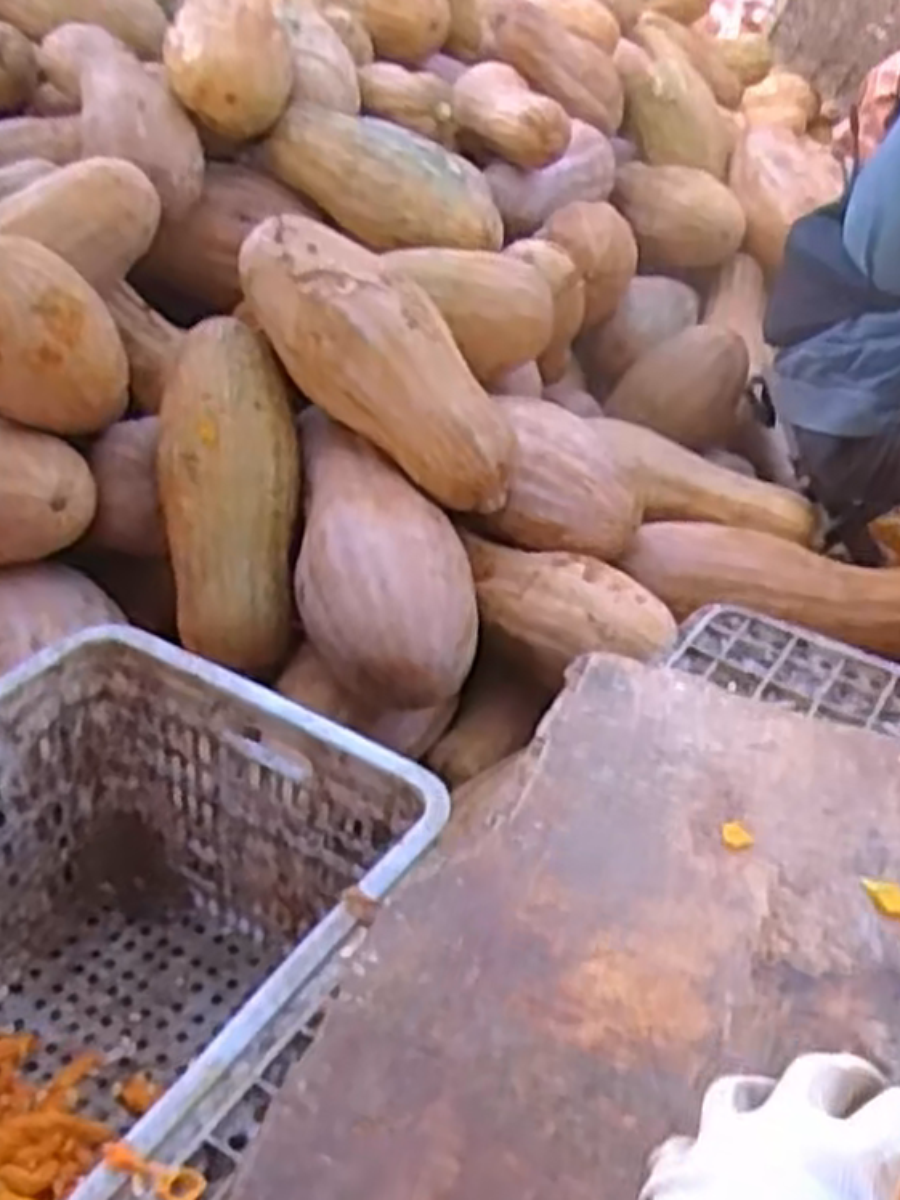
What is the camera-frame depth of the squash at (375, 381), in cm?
113.8
